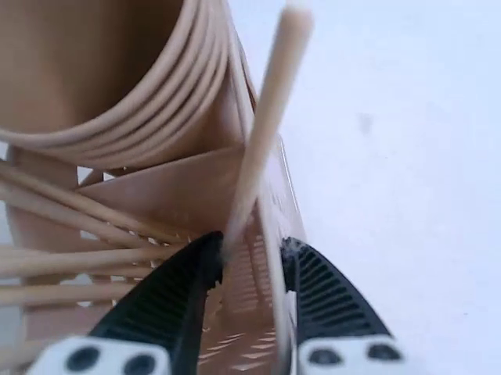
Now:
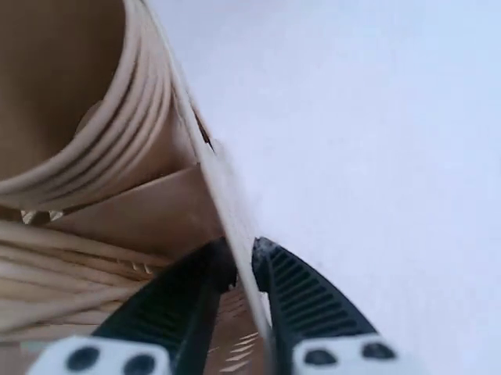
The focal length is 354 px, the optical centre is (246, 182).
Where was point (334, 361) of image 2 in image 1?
on the gripper
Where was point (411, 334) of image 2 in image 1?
hidden
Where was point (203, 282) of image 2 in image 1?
on the gripper
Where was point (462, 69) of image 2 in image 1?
out of view
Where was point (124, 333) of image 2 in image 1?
on the gripper
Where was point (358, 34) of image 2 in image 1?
out of view
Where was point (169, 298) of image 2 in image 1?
on the gripper
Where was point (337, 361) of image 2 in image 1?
on the gripper
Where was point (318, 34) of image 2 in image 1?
out of view
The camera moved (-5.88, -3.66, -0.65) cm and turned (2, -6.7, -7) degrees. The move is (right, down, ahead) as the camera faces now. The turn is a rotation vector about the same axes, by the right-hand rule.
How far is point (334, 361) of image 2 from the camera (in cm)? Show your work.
In image 1: it moves with the camera, so can't triangulate
Depth: about 7.5 cm
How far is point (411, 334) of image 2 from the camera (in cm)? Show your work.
In image 1: hidden, so can't triangulate
Depth: about 25.6 cm
